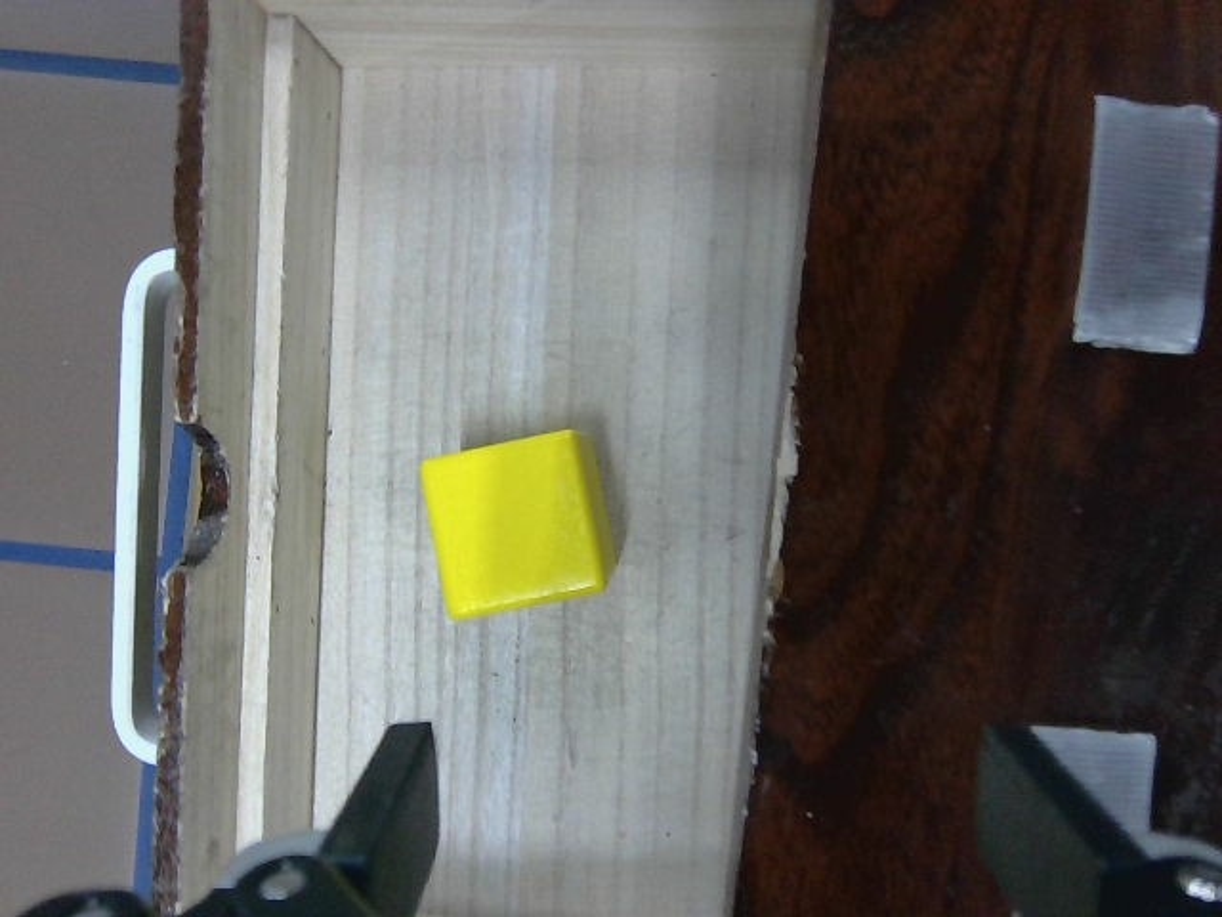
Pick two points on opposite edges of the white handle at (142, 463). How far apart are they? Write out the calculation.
Actual span ≈ 16.0 cm
Edges: (130, 751), (151, 254)
Span in the image = sqrt((151 - 130)^2 + (751 - 254)^2) = 497 px
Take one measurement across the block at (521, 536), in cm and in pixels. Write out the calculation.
Actual span ≈ 4.9 cm
Edges: (503, 444), (535, 603)
Span in the image = sqrt((535 - 503)^2 + (603 - 444)^2) = 162 px
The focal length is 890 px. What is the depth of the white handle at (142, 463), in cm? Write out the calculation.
Distance = focal length * actual span / span in the image = 890 * 16.0 / 497 = 28.7 cm
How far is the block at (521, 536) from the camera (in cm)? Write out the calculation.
Distance = focal length * actual span / span in the image = 890 * 4.9 / 162 = 26.9 cm
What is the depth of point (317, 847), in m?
0.109
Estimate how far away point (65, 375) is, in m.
0.431
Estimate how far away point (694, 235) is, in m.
0.313
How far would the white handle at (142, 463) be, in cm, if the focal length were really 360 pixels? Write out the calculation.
Distance = focal length * actual span / span in the image = 360 * 16.0 / 497 = 11.6 cm
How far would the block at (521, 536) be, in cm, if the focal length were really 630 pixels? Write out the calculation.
Distance = focal length * actual span / span in the image = 630 * 4.9 / 162 = 19.1 cm
